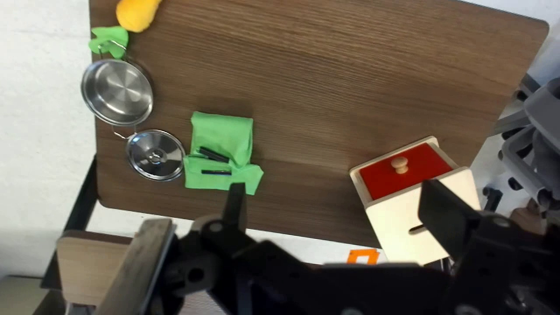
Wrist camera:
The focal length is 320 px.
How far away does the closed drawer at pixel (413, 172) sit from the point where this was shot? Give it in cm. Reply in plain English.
The photo places the closed drawer at pixel (413, 172) at a depth of 50.0 centimeters.
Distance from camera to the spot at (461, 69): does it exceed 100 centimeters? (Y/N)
N
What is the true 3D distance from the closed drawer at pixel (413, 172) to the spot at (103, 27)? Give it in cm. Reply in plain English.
Measured in 3D, the distance from the closed drawer at pixel (413, 172) to the spot at (103, 27) is 49.1 centimeters.
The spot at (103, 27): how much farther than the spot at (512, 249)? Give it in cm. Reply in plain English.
Taking the spot at (512, 249) as the reference, the spot at (103, 27) is farther away by 33.5 centimeters.
